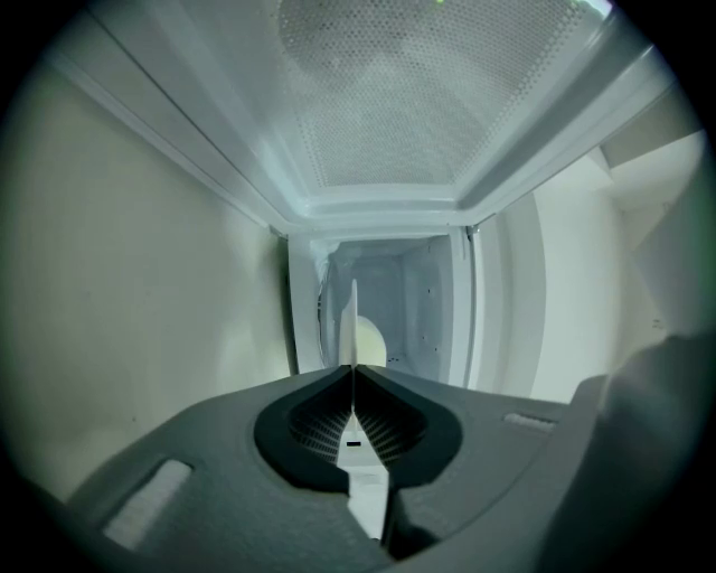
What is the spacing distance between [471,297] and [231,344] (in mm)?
269

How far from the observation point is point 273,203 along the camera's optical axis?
0.114m

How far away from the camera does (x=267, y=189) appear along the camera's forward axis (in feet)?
0.321

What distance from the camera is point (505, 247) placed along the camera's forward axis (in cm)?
54.0

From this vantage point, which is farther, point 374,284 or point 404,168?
point 374,284

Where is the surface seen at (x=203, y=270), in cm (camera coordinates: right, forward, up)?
(-10.4, 9.2, 0.9)

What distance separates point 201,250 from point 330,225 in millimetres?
119

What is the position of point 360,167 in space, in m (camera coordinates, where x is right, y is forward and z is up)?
(0.003, 0.103, 0.079)

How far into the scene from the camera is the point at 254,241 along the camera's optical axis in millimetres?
158

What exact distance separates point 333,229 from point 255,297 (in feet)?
0.367

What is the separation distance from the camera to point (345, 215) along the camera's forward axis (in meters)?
0.150

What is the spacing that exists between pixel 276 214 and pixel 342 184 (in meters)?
0.062

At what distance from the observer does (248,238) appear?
0.484 ft

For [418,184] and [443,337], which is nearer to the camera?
[418,184]

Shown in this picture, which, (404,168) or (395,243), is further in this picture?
(395,243)

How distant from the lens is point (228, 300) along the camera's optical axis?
0.391 ft

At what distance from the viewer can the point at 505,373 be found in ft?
1.793

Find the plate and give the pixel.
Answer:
(350,319)
